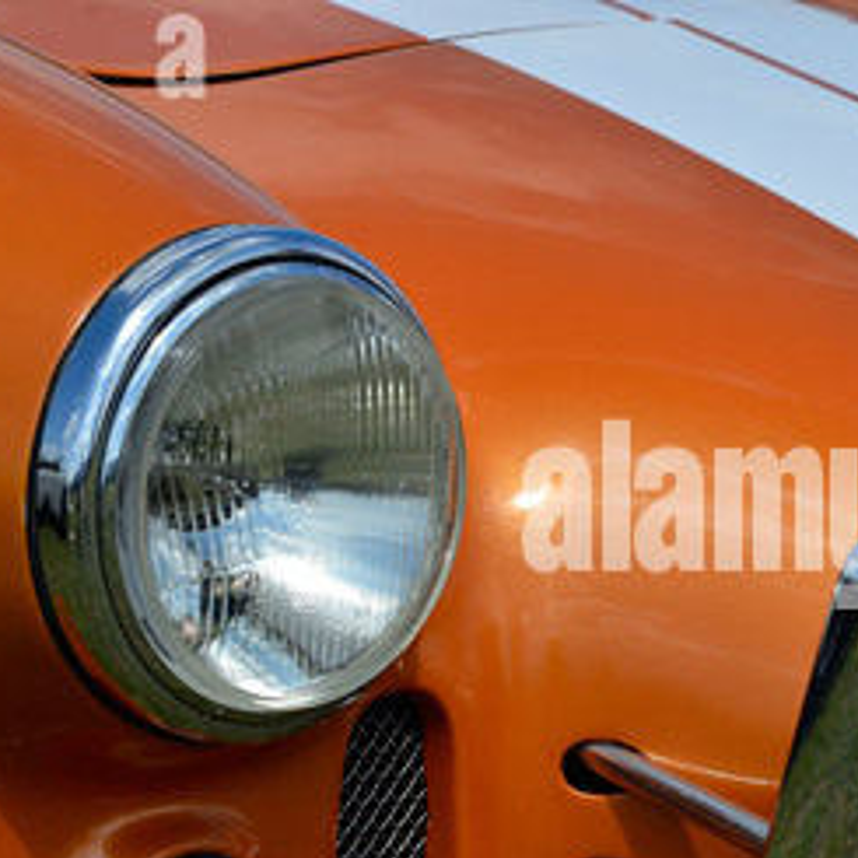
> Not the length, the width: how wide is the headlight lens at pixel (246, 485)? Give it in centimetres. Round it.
Approximately 19 centimetres.
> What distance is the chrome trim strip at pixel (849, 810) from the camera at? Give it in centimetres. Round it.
The depth is 127 centimetres.
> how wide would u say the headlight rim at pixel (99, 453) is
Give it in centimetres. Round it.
Approximately 18 centimetres.
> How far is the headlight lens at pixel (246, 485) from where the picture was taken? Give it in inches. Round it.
I'd estimate 49 inches.
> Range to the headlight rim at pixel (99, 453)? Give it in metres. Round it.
It's roughly 1.21 metres from the lens.
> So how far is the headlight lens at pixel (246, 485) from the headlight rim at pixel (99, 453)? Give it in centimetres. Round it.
Roughly 6 centimetres.
